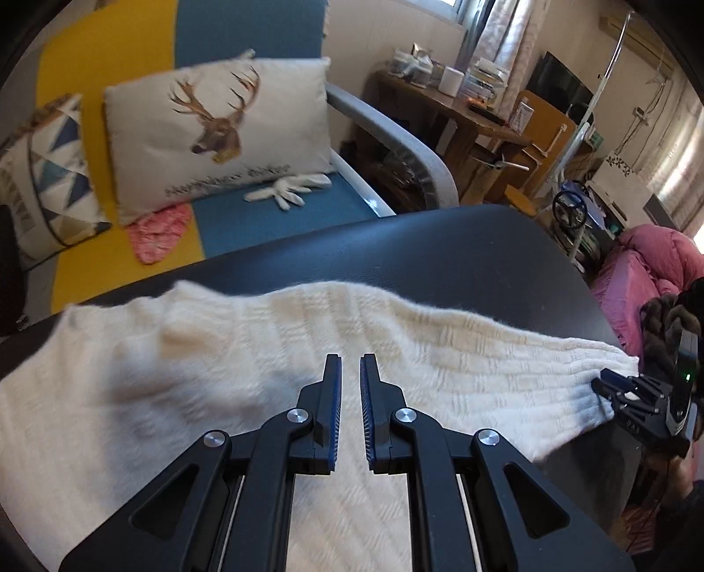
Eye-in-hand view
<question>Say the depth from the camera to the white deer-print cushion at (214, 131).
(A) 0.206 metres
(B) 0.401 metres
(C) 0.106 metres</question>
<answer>B</answer>
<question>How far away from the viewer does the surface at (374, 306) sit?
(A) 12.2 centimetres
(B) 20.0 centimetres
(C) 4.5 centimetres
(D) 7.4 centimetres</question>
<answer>B</answer>
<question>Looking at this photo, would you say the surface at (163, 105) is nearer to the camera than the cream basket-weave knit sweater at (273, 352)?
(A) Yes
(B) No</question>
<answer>B</answer>
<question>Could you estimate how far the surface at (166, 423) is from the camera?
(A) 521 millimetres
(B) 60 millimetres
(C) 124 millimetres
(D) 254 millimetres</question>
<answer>C</answer>
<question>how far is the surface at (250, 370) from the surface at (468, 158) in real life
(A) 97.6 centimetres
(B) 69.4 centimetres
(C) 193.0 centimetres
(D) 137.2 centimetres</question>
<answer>A</answer>
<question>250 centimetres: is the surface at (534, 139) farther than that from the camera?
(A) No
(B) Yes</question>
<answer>A</answer>
